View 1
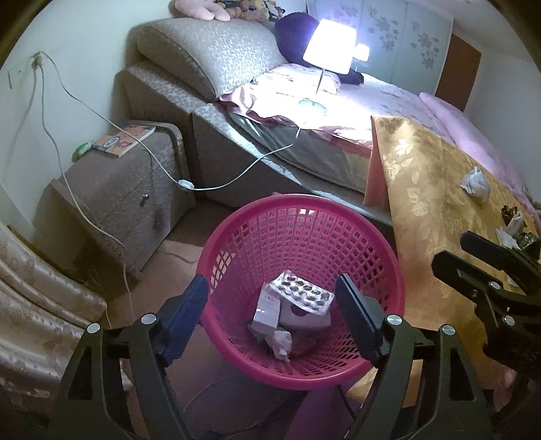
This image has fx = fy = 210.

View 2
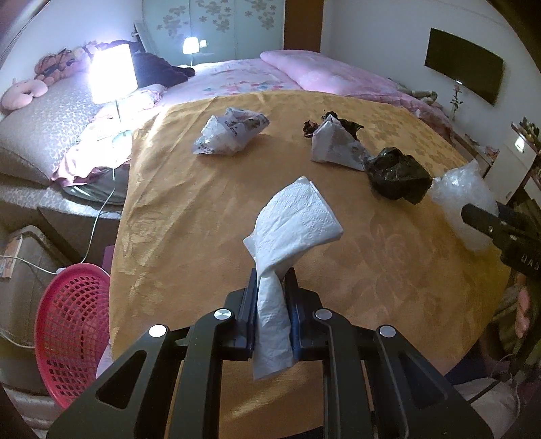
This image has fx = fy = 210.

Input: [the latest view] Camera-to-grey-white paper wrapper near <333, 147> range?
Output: 195 mm
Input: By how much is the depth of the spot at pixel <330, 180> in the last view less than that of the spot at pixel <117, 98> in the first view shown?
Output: 390 mm
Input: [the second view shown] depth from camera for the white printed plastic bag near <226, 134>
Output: 187 mm
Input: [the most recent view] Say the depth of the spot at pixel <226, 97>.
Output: 342 mm
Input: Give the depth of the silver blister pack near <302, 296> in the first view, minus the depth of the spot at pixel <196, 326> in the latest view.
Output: 234 mm
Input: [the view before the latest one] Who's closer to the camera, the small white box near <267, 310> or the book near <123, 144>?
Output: the small white box
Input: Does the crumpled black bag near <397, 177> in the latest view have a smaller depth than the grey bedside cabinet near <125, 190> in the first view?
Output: yes
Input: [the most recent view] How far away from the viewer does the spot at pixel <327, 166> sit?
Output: 207 mm
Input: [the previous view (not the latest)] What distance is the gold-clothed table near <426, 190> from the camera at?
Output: 204 mm
